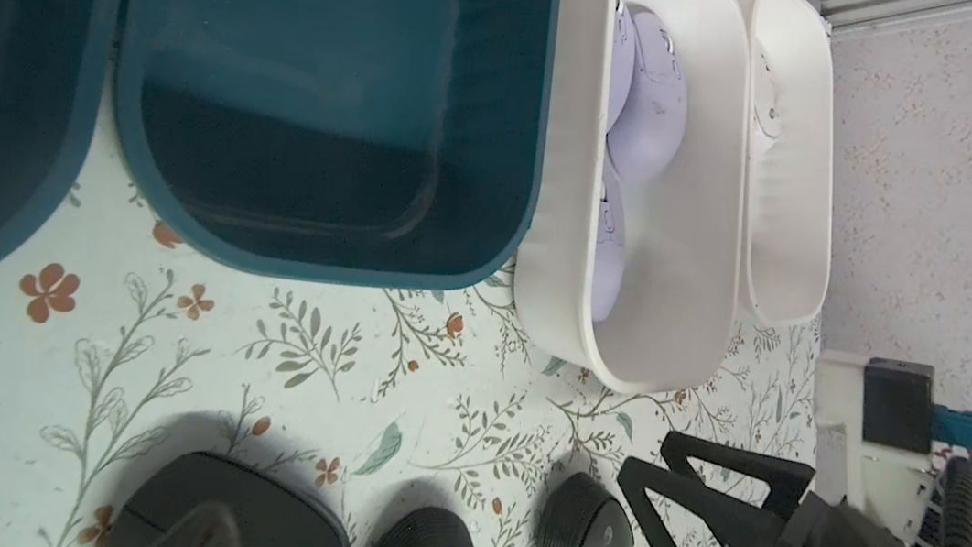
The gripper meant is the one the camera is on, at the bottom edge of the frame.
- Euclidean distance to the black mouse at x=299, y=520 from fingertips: 18.2 cm
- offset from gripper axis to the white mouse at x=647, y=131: right 7.6 cm / down 6.7 cm
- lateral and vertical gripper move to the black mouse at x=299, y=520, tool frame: left 9.1 cm / down 12.6 cm
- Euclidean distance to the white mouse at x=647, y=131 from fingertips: 34.3 cm
